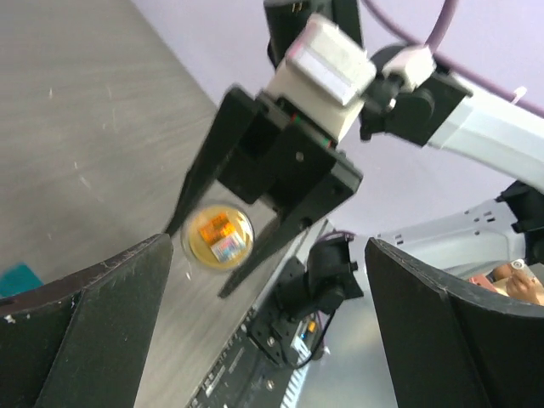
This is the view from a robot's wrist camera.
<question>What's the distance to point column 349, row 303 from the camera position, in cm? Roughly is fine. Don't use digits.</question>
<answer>Sixty-seven centimetres.</answer>
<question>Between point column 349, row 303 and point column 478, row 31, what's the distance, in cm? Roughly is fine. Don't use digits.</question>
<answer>Fifty-three centimetres.</answer>
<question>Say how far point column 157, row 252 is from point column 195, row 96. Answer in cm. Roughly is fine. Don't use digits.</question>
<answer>Sixty centimetres.</answer>
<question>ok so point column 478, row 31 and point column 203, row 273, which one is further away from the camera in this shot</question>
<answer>Point column 478, row 31.</answer>
